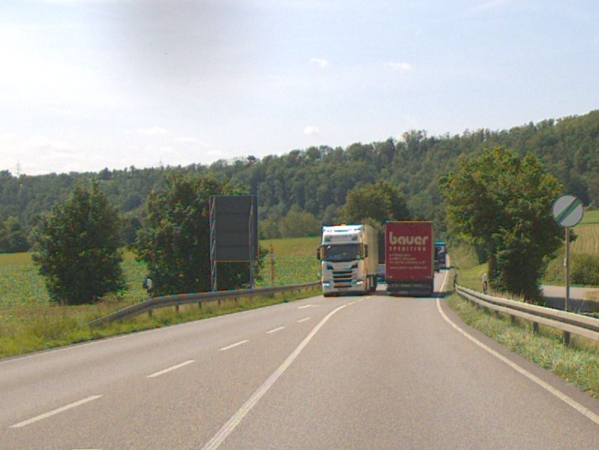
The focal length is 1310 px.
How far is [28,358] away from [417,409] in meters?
12.5

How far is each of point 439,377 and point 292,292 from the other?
2262 inches

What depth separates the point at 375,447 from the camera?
35.8 ft

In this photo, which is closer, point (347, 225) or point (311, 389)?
point (311, 389)

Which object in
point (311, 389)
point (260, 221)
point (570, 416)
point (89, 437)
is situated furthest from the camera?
point (260, 221)

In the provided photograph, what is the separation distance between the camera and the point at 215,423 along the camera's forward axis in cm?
1282

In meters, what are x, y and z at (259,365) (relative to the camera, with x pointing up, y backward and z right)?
(-2.06, -20.26, -0.61)

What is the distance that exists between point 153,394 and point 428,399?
335 cm

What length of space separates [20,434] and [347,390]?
4990 millimetres

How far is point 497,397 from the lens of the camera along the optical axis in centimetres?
1507

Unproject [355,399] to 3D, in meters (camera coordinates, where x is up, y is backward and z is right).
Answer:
(-1.91, -15.07, 0.65)

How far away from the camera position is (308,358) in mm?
22085

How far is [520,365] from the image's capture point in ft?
65.8

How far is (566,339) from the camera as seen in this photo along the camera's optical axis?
22.2 m

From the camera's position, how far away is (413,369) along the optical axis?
19.2 m

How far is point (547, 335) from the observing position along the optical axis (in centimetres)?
2548

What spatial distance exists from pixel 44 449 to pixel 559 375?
895cm

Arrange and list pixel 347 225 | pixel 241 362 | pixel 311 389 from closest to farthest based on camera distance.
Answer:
1. pixel 311 389
2. pixel 241 362
3. pixel 347 225

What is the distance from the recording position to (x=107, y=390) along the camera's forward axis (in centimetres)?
1701

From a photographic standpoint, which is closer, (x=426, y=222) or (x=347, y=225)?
(x=426, y=222)

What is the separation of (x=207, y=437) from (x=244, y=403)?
2.81 meters

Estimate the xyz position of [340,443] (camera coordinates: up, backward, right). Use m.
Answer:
(-1.80, -11.35, 0.36)

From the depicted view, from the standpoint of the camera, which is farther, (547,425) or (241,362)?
(241,362)
